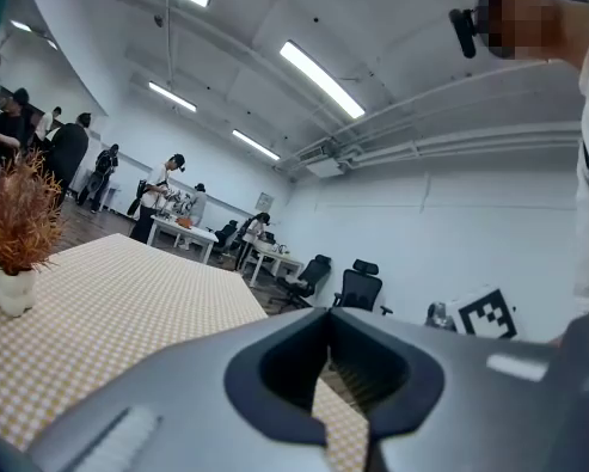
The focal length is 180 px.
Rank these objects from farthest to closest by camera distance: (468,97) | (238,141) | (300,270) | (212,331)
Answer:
(238,141) → (300,270) → (468,97) → (212,331)

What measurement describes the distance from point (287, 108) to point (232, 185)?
2595 millimetres

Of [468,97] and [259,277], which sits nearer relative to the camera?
[468,97]

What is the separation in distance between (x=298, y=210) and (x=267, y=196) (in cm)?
115.7

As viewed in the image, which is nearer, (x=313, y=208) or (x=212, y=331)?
(x=212, y=331)

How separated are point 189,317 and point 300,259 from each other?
3.458 metres

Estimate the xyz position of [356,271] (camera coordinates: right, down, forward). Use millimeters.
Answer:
(769, 463, 2163)

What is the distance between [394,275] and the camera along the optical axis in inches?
83.81

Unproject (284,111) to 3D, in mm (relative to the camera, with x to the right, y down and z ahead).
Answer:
(-262, -2502, 3174)

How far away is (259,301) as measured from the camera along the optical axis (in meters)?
2.849

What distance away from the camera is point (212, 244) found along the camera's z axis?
2365 mm

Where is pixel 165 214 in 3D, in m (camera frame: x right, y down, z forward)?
(-1.699, -0.246, 2.157)

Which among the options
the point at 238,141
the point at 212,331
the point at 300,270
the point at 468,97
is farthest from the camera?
the point at 238,141

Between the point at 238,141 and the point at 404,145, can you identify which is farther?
the point at 238,141

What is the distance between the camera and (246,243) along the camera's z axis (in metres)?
3.928

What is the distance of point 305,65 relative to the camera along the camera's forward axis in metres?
1.398

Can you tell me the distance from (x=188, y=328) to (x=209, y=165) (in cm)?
494.1

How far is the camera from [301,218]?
447.7cm

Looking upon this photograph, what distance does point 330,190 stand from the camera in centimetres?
389.2

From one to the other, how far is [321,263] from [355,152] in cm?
206.3

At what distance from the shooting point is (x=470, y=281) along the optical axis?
1357 millimetres

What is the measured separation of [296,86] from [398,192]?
2.353m

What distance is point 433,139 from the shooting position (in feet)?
5.159
